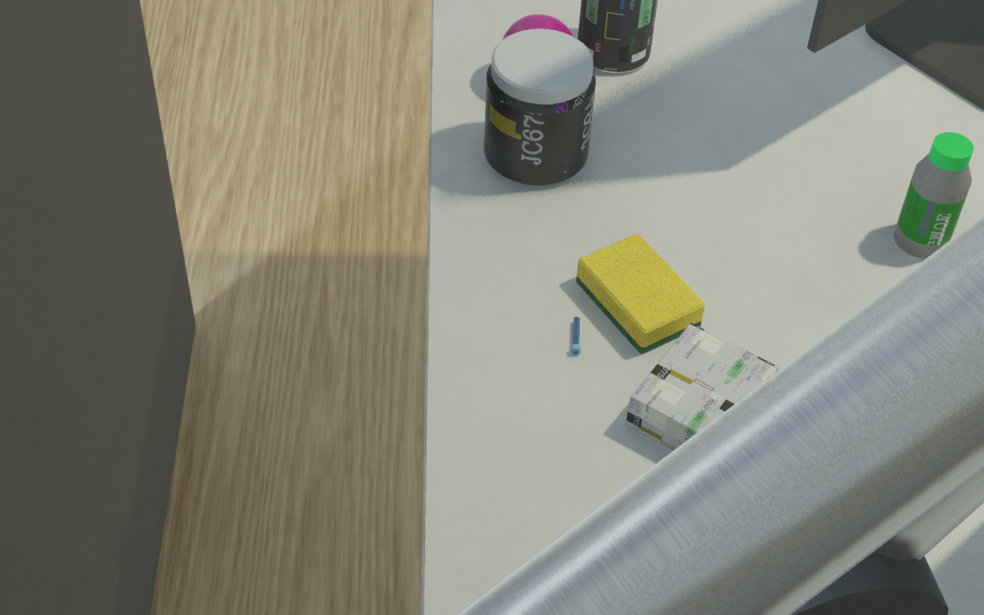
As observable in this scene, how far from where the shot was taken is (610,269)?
1114mm

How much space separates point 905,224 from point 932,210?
1.21 inches

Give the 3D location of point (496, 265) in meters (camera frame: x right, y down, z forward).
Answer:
(0.003, -0.032, 1.149)

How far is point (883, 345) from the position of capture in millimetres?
590

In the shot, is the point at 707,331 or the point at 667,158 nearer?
the point at 707,331

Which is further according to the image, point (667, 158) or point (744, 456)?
point (667, 158)

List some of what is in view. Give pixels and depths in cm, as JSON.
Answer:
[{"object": "bolt", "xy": [576, 337], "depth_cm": 109.3}, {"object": "bottle", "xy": [935, 196], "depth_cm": 112.2}]

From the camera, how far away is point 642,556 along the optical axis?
23.00 inches

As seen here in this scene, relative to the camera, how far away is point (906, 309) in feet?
1.958

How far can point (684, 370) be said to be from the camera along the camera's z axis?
1040 millimetres

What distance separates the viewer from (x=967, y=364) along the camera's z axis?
579mm

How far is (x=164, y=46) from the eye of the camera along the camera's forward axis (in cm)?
245.0

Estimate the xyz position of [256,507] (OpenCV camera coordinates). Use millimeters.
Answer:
(-292, 248, 1839)

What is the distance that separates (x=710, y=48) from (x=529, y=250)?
0.313 metres

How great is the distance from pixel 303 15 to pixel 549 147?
4.728 feet

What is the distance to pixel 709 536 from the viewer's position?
58.0cm

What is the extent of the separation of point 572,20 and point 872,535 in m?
0.854

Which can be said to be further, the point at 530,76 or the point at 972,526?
the point at 530,76
